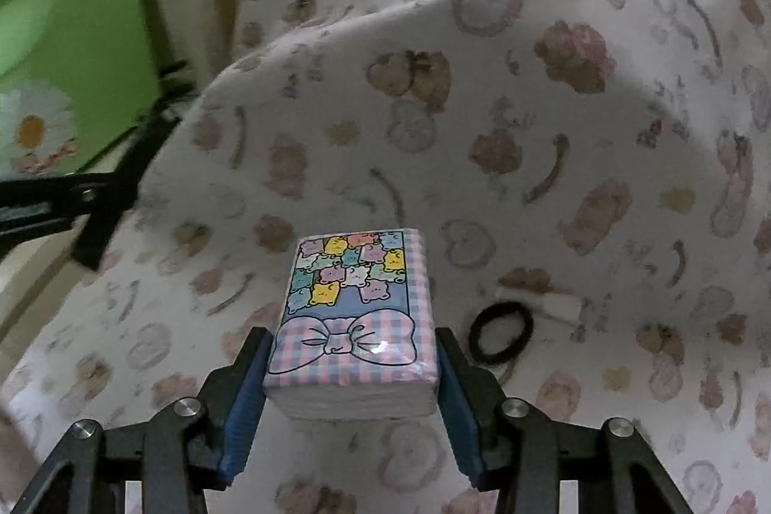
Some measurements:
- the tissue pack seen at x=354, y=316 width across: 5 centimeters
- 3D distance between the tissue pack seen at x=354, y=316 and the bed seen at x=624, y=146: 13 centimeters
